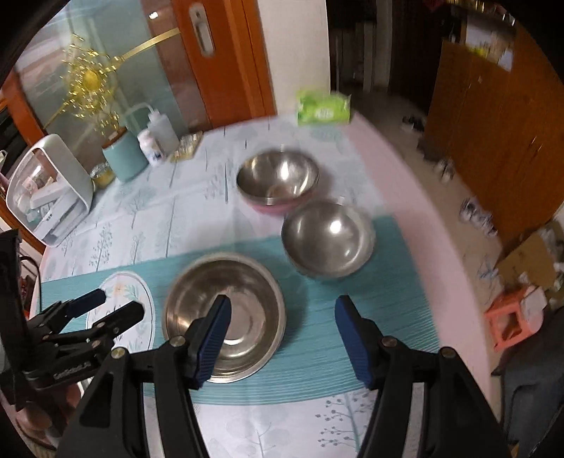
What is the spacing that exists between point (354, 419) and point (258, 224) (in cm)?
30.8

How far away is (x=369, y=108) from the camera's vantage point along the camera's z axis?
1.92m

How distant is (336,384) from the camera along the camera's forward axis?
0.680 ft

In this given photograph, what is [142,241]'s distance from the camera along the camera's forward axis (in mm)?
353

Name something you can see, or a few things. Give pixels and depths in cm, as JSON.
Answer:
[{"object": "large steel bowl", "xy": [250, 312], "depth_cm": 26.1}]

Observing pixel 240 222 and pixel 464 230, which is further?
pixel 464 230

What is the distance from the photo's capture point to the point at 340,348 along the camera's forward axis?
22.9 cm

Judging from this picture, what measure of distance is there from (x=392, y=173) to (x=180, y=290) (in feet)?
1.34

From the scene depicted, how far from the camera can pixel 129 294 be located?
0.30 metres

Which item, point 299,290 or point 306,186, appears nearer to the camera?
point 299,290

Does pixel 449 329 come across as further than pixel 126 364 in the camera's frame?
Yes

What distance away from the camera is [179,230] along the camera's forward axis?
0.35m

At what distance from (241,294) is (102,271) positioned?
33.4 centimetres

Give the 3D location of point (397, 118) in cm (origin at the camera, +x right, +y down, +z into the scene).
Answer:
(122.9, -133.4, 178.5)

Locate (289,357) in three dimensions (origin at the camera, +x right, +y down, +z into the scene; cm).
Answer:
(0.8, 13.8, 23.2)

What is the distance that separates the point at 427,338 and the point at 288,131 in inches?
19.76

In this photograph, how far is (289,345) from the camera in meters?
0.24

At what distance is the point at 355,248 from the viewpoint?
0.25 meters
